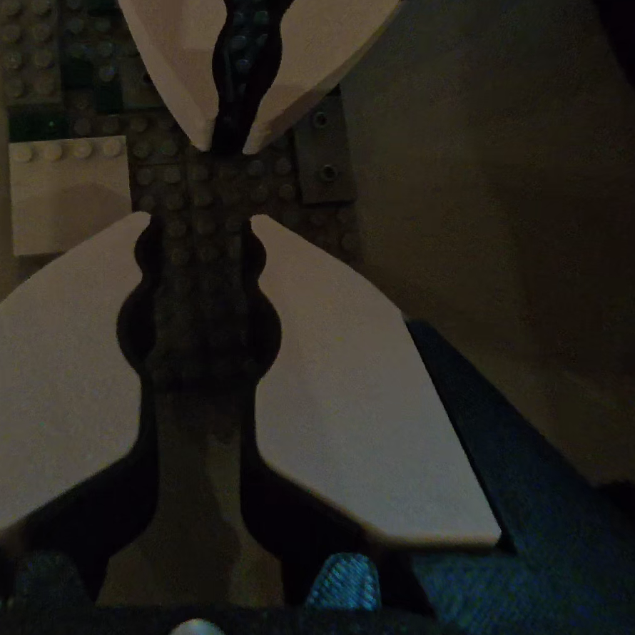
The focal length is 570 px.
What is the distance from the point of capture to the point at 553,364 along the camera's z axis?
18.7cm

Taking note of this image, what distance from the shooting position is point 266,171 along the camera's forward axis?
0.164 metres

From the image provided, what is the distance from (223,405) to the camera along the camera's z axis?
0.517 feet

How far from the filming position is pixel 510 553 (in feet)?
0.229

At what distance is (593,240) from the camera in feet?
0.644
